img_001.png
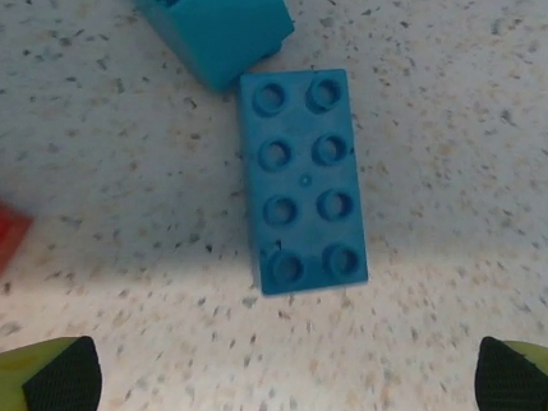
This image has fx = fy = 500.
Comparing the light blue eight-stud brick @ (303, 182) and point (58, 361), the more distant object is the light blue eight-stud brick @ (303, 182).
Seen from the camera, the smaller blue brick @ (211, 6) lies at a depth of 12.8 cm.
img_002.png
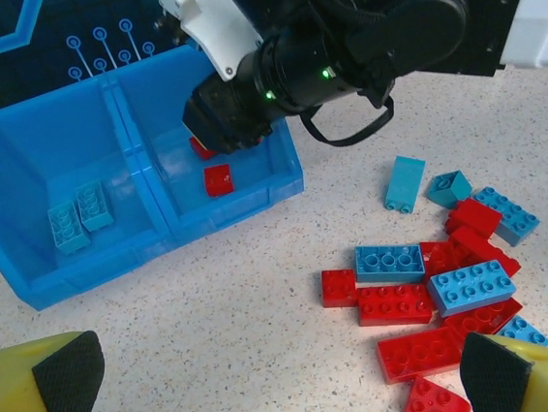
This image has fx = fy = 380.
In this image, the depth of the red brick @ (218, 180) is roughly 45.9 cm.
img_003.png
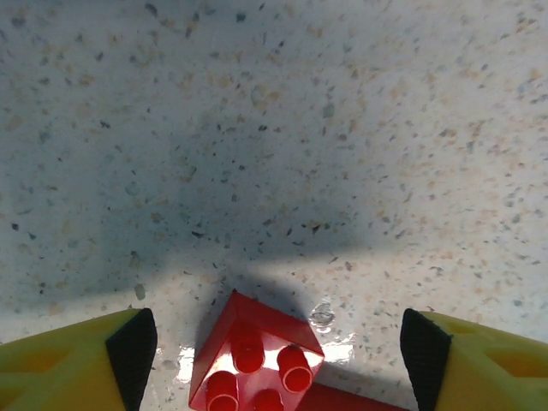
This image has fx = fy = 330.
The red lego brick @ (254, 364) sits 9.6 cm from the camera.
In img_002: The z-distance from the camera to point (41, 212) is 46.1 cm.
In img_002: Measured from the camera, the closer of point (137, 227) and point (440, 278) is point (440, 278).
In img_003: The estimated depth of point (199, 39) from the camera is 9.9 cm.
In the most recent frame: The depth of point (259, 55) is 10.3 cm.
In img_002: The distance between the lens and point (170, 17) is 28.6 cm.
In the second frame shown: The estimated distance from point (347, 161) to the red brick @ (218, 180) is 16.7 cm.
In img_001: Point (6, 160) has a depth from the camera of 14.7 cm.
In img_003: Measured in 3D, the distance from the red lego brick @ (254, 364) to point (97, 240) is 6.1 cm.
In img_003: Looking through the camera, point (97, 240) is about 10.4 cm away.
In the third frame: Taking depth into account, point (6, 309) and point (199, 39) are 10.3 cm apart.
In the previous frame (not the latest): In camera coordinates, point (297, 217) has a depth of 44.2 cm.
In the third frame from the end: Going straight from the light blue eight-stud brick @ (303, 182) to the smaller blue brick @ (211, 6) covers 5.4 cm.
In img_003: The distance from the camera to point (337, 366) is 12.5 cm.
